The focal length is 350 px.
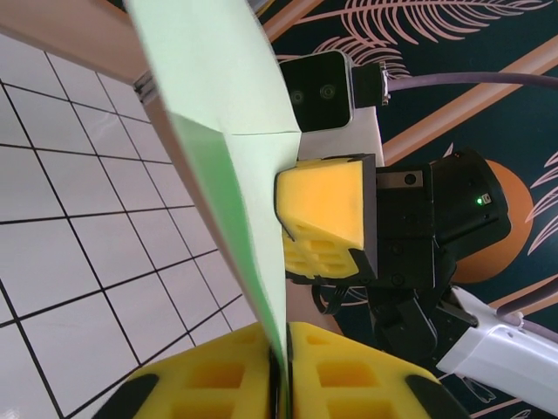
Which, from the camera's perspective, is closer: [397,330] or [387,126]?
[397,330]

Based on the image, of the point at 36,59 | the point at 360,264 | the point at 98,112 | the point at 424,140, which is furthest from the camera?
the point at 424,140

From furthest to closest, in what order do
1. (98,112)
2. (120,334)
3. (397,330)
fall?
(98,112) > (120,334) > (397,330)

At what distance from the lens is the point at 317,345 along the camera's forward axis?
7.6cm

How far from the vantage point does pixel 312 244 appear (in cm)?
13.7

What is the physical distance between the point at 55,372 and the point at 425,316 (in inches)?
13.02

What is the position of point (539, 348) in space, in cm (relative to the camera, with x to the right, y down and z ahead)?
(21.1, 11.0, 27.5)

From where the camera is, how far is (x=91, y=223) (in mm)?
446

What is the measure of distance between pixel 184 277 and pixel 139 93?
48.1 cm

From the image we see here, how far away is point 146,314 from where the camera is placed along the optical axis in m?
0.447

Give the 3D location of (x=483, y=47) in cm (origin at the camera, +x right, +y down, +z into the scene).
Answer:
(36.5, -29.0, 60.4)

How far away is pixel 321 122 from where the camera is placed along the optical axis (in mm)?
195

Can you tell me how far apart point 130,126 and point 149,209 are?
18.9 cm

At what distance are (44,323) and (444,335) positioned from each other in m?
0.362

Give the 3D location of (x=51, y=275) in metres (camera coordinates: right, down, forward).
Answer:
(-0.241, 0.068, 0.364)

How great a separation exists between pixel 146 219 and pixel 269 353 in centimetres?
51.8

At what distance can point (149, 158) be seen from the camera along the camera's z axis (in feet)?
2.124

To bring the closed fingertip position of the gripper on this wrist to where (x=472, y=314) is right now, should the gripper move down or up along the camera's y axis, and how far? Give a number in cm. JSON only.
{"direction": "down", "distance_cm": 4.8}

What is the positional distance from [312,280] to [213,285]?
0.467m

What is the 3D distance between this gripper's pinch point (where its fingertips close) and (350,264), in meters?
0.058

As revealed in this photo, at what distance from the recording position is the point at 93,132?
54.5 centimetres

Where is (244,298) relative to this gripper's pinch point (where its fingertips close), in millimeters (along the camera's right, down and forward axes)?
(-66, 136, 580)

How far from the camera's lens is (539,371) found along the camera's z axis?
0.272m

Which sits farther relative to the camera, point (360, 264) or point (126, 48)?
point (126, 48)

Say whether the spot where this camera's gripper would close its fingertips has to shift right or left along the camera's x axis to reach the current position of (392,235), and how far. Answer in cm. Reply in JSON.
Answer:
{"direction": "right", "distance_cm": 5.8}

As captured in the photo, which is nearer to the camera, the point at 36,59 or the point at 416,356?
the point at 416,356

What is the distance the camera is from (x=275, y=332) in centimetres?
6.5
